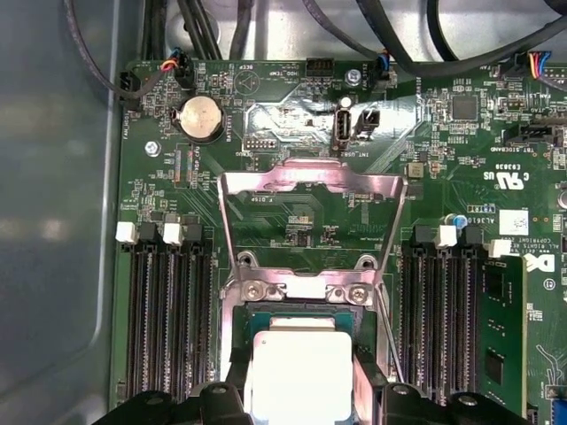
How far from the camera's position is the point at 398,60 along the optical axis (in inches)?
5.58

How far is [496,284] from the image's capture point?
14.1cm

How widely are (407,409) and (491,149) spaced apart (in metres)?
0.12

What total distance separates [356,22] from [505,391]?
0.591 feet

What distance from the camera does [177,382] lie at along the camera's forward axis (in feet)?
0.53

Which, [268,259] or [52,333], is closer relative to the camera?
[52,333]

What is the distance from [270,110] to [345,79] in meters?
0.04

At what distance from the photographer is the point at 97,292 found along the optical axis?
157 millimetres

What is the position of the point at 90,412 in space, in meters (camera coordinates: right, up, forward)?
(-0.085, -0.087, 0.154)

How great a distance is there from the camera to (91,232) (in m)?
0.15

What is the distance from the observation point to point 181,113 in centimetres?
16.2

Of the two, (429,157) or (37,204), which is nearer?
(37,204)

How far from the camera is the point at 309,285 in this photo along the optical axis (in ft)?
0.51

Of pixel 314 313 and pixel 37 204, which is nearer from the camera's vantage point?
pixel 37 204

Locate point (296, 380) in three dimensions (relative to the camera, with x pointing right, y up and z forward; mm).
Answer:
(6, -70, 148)

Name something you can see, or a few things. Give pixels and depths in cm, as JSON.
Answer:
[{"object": "cpu", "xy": [300, 371], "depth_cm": 14.8}]

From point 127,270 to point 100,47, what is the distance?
10.1 cm

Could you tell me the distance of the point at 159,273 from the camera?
0.532ft
